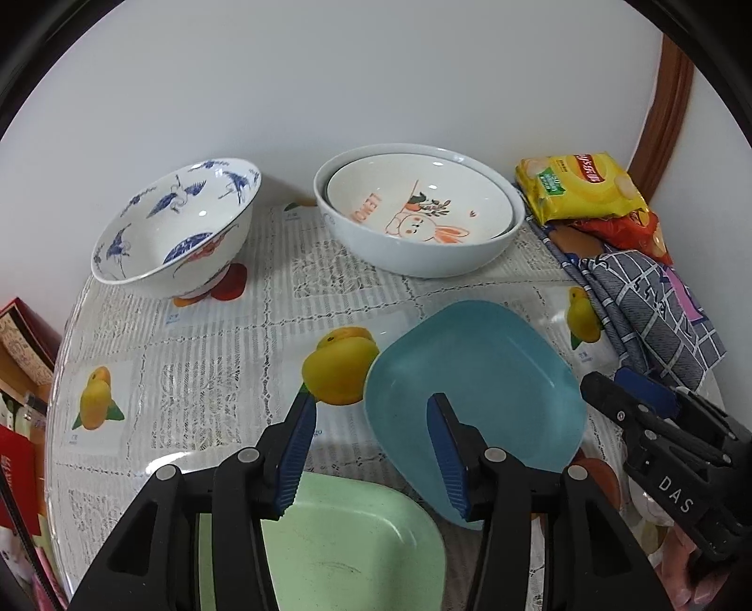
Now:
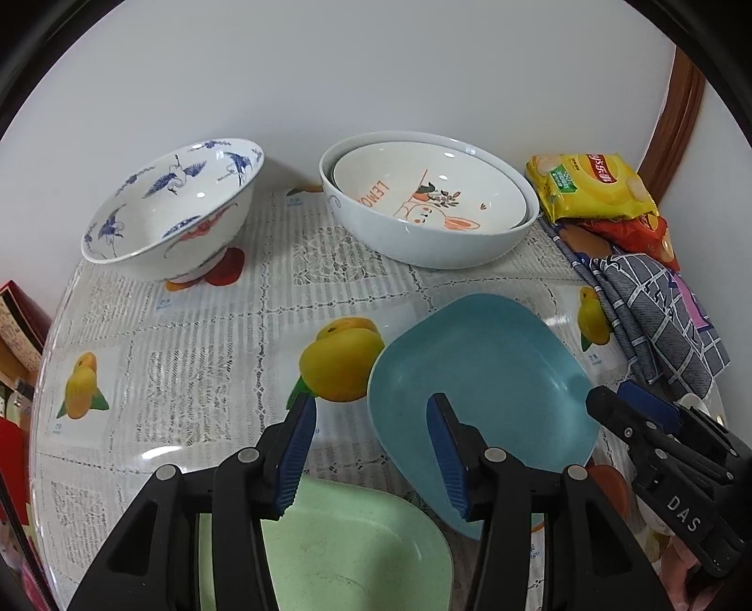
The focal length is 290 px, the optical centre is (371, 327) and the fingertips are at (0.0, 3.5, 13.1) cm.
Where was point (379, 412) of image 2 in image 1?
[375, 414]
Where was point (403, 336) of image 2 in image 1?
[396, 343]
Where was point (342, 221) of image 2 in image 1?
[337, 236]
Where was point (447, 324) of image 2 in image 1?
[438, 330]
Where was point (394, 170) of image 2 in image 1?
[385, 183]
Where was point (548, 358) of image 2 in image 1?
[537, 360]
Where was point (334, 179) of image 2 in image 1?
[328, 196]
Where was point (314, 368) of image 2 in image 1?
[315, 376]
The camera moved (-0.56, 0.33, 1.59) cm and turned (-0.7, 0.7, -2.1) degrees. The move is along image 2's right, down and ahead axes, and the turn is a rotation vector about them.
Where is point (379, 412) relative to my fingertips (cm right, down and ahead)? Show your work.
In image 1: (375, 414)
Lens distortion: small
Corrected for the turn = (375, 414) rotated by (0.7, -0.7, 2.1) degrees = (368, 410)
Shift in x = 368 − 379 = -11 px
Pixels from centre = 368 − 371 = -3 px
Depth = (focal length × move right − pixels from centre × move ahead) ÷ shift = (290 × (-0.56) − (-3) × 1.59) ÷ (-11) = (-162.4 − (-4.77)) ÷ (-11) = -157.63 ÷ (-11) = 14.3 cm
Right of the camera = (x − centre x) × depth ÷ focal length = (379 − 371) × 14.3 ÷ 290 = 0.4 cm
Down from the camera = (y − centre y) × depth ÷ focal length = (412 − 327) × 14.3 ÷ 290 = 4.2 cm
From the fingertips = (right, down, depth) − fingertips = (0.4, 4.2, 14.3) − (0.0, 3.5, 13.1) = (0.4, 0.7, 1.2) cm
If I closed now, would that point be between the fingertips? maybe
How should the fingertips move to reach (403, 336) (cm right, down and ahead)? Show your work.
In image 1: (396, 343)
Lens distortion: small
Corrected for the turn = (396, 343) rotated by (0.7, -0.7, 2.1) degrees = (392, 340)
Shift in x = 392 − 403 = -11 px
Pixels from centre = 392 − 371 = 21 px
Depth = (focal length × move right − pixels from centre × move ahead) ÷ shift = (290 × (-0.56) − 21 × 1.59) ÷ (-11) = (-162.4 − 33.39) ÷ (-11) = -195.79 ÷ (-11) = 17.8 cm
Right of the camera = (x − centre x) × depth ÷ focal length = (403 − 371) × 17.8 ÷ 290 = 2.0 cm
Down from the camera = (y − centre y) × depth ÷ focal length = (336 − 327) × 17.8 ÷ 290 = 0.6 cm
From the fingertips = (right, down, depth) − fingertips = (2.0, 0.6, 17.8) − (0.0, 3.5, 13.1) = (2.0, -2.9, 4.7) cm
If I closed now, would that point be between the fingertips? no
